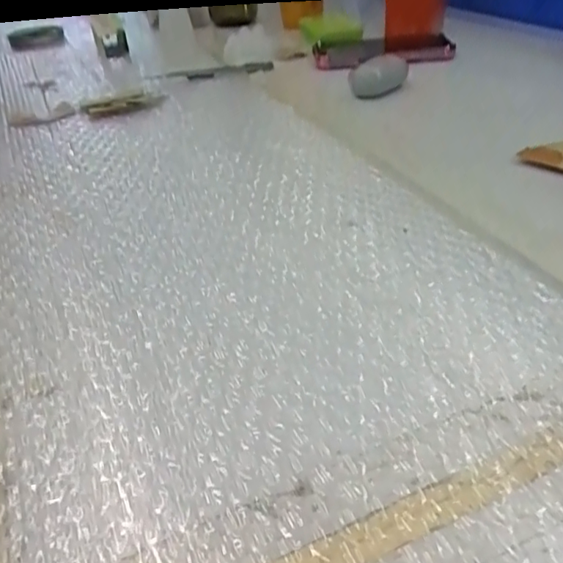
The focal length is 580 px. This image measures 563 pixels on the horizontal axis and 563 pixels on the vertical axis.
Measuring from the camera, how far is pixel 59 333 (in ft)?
0.94

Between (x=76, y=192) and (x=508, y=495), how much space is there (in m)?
0.34

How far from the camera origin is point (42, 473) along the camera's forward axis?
0.715ft

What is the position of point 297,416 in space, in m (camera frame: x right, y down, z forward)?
(0.006, 0.054, 0.232)

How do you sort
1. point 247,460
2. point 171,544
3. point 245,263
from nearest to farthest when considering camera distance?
point 171,544 → point 247,460 → point 245,263

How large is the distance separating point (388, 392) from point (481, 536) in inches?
2.62

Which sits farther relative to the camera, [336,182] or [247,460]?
[336,182]

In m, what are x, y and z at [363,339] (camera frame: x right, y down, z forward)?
(0.038, 0.027, 0.266)

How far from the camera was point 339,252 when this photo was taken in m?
0.32

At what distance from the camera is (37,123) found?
54.1cm

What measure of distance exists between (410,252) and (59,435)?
0.655ft

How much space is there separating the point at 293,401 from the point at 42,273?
0.588 ft

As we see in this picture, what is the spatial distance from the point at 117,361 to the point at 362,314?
0.385 ft

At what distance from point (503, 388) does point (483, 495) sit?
0.172 ft

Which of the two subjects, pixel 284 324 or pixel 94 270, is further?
pixel 94 270

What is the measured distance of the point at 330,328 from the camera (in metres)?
0.27

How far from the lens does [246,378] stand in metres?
0.25

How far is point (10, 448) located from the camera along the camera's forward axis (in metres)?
0.23

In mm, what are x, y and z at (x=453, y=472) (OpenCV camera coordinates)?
(62, 69, 209)

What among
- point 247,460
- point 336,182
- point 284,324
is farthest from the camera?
point 336,182

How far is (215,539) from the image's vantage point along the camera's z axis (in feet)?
0.64

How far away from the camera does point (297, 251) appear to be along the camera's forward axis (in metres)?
0.33

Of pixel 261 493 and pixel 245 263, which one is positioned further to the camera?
pixel 245 263
